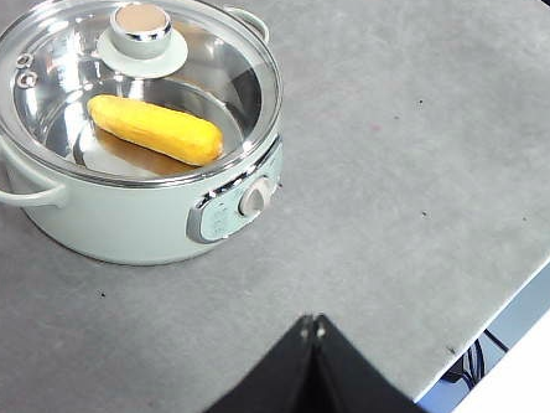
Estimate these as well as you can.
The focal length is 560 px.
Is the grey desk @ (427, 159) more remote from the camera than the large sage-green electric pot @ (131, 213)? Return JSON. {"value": true}
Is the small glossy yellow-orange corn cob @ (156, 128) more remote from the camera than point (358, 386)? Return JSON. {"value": true}
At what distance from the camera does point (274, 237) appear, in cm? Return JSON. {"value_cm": 58.4}
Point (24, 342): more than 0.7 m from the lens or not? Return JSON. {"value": false}
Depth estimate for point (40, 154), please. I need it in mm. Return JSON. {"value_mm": 435}
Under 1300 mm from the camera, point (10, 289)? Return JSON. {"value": true}
